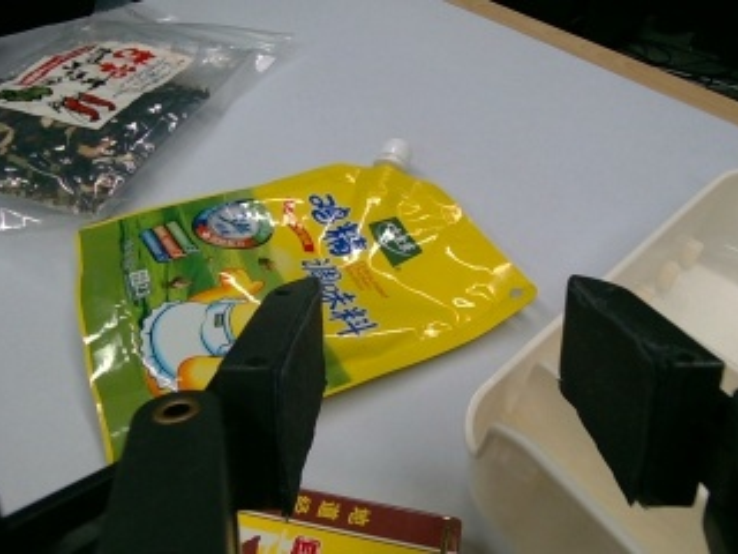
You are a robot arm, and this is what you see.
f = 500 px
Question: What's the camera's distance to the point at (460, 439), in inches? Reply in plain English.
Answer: The point at (460, 439) sits 8.5 inches from the camera.

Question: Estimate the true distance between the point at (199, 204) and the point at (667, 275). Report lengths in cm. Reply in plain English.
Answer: In the real scene, the point at (199, 204) and the point at (667, 275) are separated by 25.7 centimeters, point to point.

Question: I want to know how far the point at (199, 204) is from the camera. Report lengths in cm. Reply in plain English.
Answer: The point at (199, 204) appears at a camera distance of 29.2 centimeters.

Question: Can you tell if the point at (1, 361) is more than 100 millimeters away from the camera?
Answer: Yes

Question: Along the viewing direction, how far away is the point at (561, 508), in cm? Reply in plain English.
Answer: From where the picture was taken, the point at (561, 508) is about 12.4 centimeters away.

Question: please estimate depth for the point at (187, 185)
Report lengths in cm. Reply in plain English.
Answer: The range from the camera to the point at (187, 185) is 33.2 centimeters.

